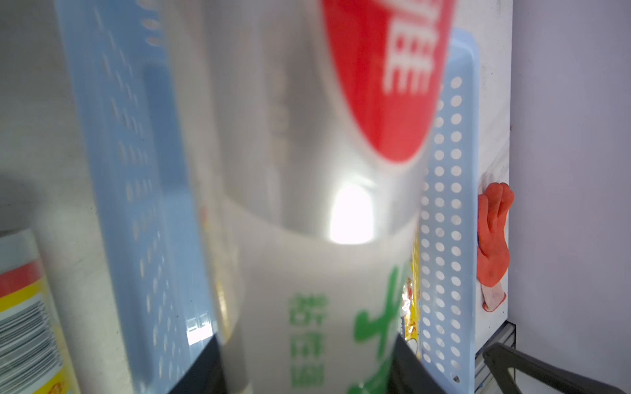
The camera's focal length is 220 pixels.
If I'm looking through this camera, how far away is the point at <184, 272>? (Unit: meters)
Roughly 0.158 m
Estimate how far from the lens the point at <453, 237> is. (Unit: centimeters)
Roughly 21.9 cm
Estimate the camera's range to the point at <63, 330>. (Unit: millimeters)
Roughly 129 mm
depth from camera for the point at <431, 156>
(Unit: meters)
Roughly 0.225 m
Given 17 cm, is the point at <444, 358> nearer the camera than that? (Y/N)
N
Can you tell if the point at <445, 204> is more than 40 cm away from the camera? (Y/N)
N
